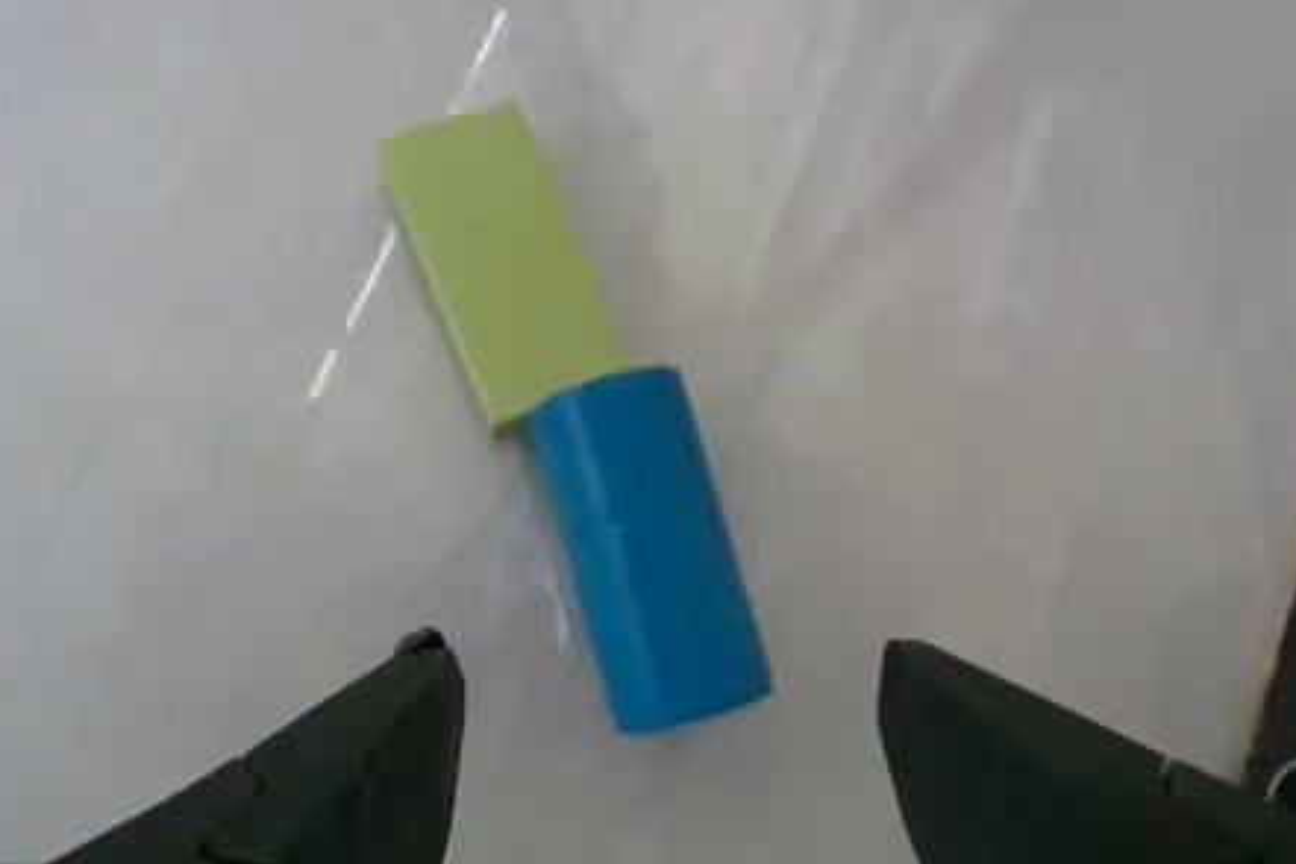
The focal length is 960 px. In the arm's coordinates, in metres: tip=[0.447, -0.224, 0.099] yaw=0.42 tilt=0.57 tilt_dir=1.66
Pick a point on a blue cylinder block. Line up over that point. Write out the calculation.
Blue cylinder block: at (648, 548)
Going straight down, the gripper lands at: (558, 683)
Error right in the image ≈ 0.012 m
Error up in the image ≈ 0.023 m
Image right, in the arm's axes = (cos(yaw), sin(yaw)) = (cos(0.42), sin(0.42)) = (0.913, 0.408)
Image up, in the arm's axes = (-sin(yaw), cos(yaw)) = (-0.408, 0.913)
Move = error right × image right + error up × image up = 0.012 × (0.913, 0.408) + 0.023 × (-0.408, 0.913) = (0.002, 0.026) m
Goal = tip + move = (0.447, -0.224) + (0.002, 0.026) = (0.449, -0.198) m
Length of the move = √(0.002² + 0.026²) = 0.026 m
Lined up before the move (within 0.02 m)? 0.026 ≥ 0.02, so no
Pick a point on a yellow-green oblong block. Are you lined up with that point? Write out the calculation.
Yellow-green oblong block: at (495, 263)
Going straight down, the gripper lands at: (558, 683)
Error right in the image ≈ -0.015 m
Error up in the image ≈ 0.080 m
Image right, in the arm's axes = (cos(yaw), sin(yaw)) = (cos(0.42), sin(0.42)) = (0.913, 0.408)
Image up, in the arm's axes = (-sin(yaw), cos(yaw)) = (-0.408, 0.913)
Move = error right × image right + error up × image up = -0.015 × (0.913, 0.408) + 0.080 × (-0.408, 0.913) = (-0.046, 0.067) m
Goal = tip + move = (0.447, -0.224) + (-0.046, 0.067) = (0.401, -0.157) m
Length of the move = √((-0.046)² + 0.067²) = 0.081 m
Lined up (within 0.02 m)? 0.081 ≥ 0.02, so no
